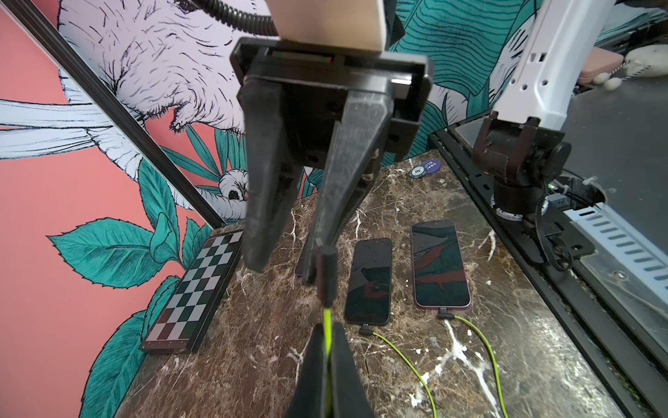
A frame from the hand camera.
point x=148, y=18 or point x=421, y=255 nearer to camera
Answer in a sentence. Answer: Of the two, point x=148, y=18 and point x=421, y=255, the one nearest the camera is point x=421, y=255.
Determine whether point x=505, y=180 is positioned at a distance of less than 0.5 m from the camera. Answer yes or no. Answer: yes
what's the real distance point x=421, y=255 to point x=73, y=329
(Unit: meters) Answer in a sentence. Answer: Measured in 3D, the distance from point x=421, y=255 to point x=73, y=329 is 0.65 m.
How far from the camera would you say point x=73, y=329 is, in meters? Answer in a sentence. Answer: The camera is separated from point x=73, y=329 by 0.44 m.
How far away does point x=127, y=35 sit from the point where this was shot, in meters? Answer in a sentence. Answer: The z-distance from the camera to point x=127, y=35 is 0.53 m.
